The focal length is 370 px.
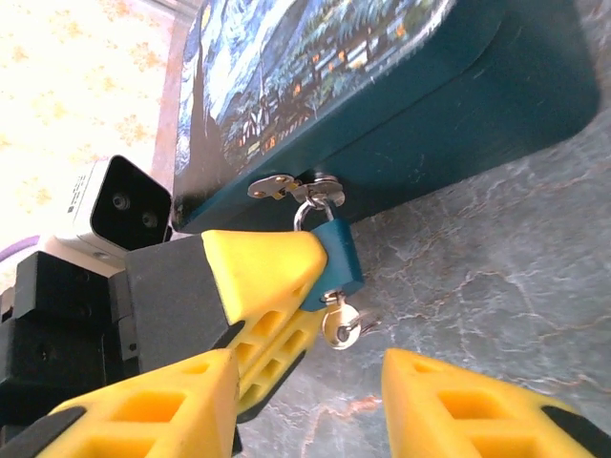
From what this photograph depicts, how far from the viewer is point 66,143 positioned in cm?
60.5

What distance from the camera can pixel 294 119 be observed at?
0.354ft

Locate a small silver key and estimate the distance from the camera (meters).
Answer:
(340, 324), 0.125 meters

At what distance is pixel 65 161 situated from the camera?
1.979 ft

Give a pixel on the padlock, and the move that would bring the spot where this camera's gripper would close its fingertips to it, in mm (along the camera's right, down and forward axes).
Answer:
(335, 256), offset (8, -25, 33)

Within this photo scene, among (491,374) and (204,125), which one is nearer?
(491,374)

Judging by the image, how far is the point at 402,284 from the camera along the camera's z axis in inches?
6.31

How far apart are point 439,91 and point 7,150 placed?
0.685 m

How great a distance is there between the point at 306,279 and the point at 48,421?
75 mm

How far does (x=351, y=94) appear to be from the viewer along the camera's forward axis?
0.089 meters

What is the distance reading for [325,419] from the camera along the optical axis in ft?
0.614

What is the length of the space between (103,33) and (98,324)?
698 millimetres

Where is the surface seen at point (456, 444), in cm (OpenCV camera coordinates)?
(2.2, 3.2, 5.5)

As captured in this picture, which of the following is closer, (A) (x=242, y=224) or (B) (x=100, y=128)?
(A) (x=242, y=224)

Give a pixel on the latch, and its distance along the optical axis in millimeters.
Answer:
(275, 186), 131 millimeters

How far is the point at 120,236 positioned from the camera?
0.167 meters

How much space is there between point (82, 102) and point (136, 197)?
0.567 m

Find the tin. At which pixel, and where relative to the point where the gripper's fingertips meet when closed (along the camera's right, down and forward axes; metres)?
(401,105), offset (0.023, -0.065, -0.001)

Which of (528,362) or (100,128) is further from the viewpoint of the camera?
(100,128)

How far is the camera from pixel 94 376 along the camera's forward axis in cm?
11.9

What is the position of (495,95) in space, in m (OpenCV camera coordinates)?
(0.046, -0.032, 0.093)
